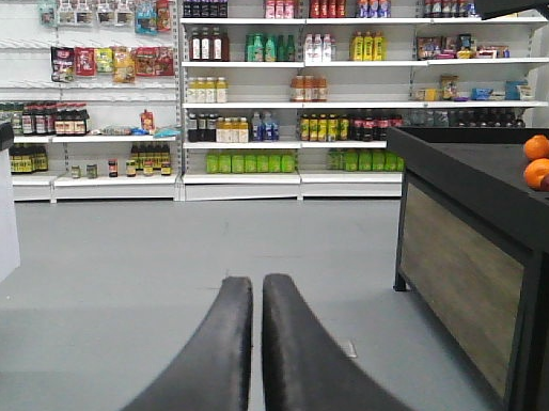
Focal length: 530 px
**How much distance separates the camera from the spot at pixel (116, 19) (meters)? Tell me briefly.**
Maybe 3.86 m.

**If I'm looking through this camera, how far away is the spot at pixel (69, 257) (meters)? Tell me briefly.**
2.78 m.

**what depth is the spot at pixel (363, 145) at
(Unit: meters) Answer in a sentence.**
It's 3.95 m away.

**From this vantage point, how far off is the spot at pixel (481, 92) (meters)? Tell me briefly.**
Depth: 4.00 m.

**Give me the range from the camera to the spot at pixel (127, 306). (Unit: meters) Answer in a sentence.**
The depth is 2.25 m.

